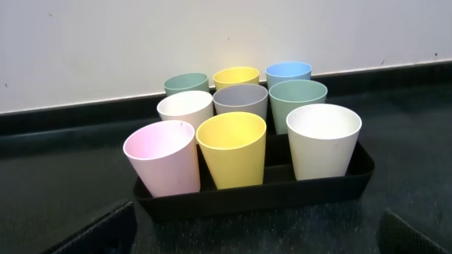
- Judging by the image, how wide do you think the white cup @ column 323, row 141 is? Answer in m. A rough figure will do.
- 0.07 m
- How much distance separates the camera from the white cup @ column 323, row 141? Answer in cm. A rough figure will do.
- 24 cm
